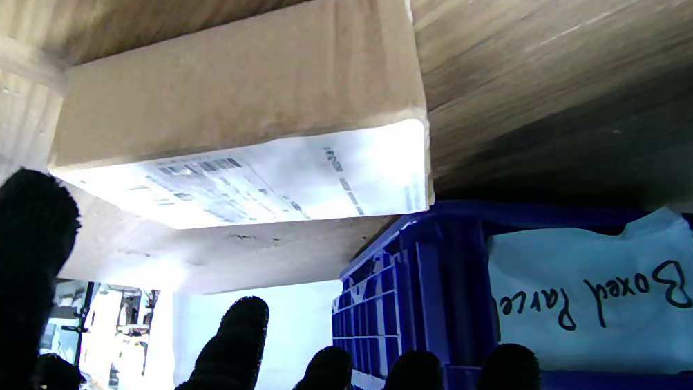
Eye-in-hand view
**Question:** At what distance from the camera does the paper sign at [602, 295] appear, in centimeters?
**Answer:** approx. 25.7 centimeters

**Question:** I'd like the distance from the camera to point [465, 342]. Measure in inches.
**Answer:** approx. 8.7 inches

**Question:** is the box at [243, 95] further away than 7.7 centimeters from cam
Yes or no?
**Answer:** yes

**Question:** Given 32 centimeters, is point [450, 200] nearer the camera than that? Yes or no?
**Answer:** yes

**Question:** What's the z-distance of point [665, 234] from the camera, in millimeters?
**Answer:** approx. 263 millimeters

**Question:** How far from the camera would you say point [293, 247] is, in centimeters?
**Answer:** approx. 40.6 centimeters

